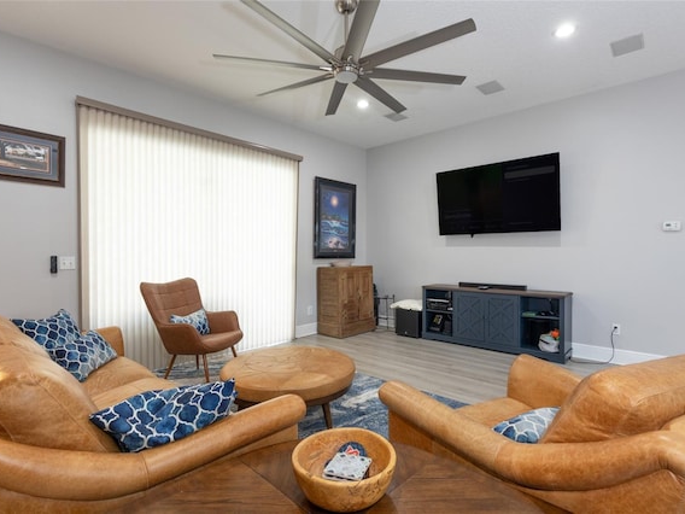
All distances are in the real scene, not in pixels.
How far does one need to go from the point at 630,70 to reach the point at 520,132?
3.94 feet

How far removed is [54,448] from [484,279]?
472cm

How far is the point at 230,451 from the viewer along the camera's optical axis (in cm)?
125

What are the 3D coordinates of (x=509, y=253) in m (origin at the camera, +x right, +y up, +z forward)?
(2.13, 0.04, 4.68)

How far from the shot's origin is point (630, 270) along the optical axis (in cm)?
383

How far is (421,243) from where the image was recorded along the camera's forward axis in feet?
18.3

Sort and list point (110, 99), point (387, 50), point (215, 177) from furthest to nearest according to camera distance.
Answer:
1. point (215, 177)
2. point (110, 99)
3. point (387, 50)

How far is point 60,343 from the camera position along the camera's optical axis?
2.38 meters

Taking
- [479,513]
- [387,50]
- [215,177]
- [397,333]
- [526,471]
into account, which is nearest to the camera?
[479,513]

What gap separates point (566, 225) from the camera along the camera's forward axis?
13.9ft

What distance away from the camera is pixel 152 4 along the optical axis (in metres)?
2.66

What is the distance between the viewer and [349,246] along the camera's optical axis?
5.95 metres

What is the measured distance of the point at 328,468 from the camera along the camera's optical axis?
95 centimetres

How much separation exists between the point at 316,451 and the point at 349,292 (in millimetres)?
4205

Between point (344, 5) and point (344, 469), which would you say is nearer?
point (344, 469)

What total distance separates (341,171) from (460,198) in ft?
6.24

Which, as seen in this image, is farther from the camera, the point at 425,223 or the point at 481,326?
the point at 425,223

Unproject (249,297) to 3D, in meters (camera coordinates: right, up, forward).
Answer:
(-1.16, -0.50, 4.65)

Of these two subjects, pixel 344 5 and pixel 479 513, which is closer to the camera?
pixel 479 513

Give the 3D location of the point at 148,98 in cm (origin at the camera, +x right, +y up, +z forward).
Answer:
(-196, 161, 379)

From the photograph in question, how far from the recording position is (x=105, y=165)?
351 cm

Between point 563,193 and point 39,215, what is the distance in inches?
206

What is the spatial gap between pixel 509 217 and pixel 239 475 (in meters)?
4.38
